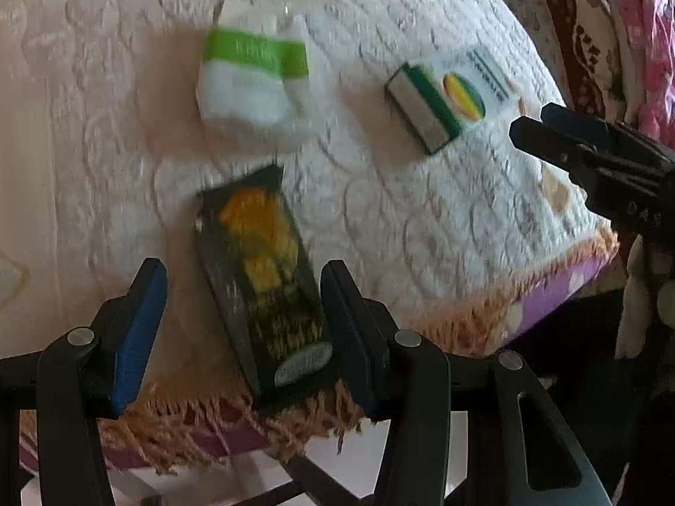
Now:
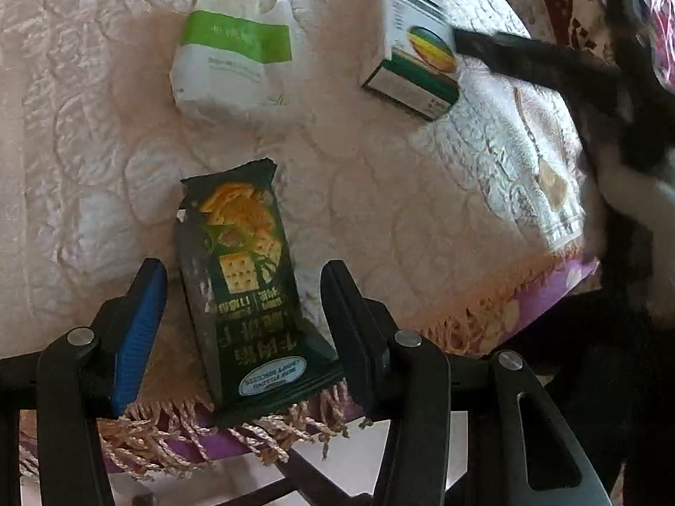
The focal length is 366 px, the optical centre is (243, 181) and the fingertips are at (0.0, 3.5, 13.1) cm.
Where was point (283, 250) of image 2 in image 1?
[300, 252]
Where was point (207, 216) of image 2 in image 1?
[226, 221]
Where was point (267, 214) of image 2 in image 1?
[281, 218]
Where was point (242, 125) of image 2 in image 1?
[263, 138]
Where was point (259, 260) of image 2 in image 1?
[280, 261]
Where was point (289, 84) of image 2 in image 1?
[306, 98]
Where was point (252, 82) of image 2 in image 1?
[272, 97]
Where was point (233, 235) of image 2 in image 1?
[253, 239]
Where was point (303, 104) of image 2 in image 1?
[320, 118]
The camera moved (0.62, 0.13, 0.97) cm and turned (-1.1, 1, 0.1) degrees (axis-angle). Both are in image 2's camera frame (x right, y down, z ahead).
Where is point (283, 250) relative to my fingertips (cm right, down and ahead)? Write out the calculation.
Match in image 1: (300, 252)
Lens distortion: too large to triangulate
Estimated depth ≈ 11.7 cm
Right of the camera = (x − centre x) × depth ÷ focal length = (283 − 243) × 11.7 ÷ 366 = 1.3 cm
Down from the camera = (y − centre y) × depth ÷ focal length = (250 − 181) × 11.7 ÷ 366 = 2.2 cm
Offset = (right, down, depth) − fingertips = (1.3, 2.2, 11.7) − (0.0, 3.5, 13.1) = (1.3, -1.3, -1.4) cm
Between the fingers? maybe
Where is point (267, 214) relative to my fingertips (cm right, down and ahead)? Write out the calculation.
Match in image 1: (281, 218)
Lens distortion: small
Corrected for the turn = (281, 218) rotated by (1.1, -1, -0.1) degrees = (275, 211)
Shift in x = 275 − 267 = 8 px, too small to triangulate
Estimated depth ≈ 12.0 cm
Right of the camera = (x − centre x) × depth ÷ focal length = (267 − 243) × 12.0 ÷ 366 = 0.8 cm
Down from the camera = (y − centre y) × depth ÷ focal length = (214 − 181) × 12.0 ÷ 366 = 1.1 cm
Offset = (right, down, depth) − fingertips = (0.8, 1.1, 12.0) − (0.0, 3.5, 13.1) = (0.8, -2.4, -1.1) cm
Between the fingers? no
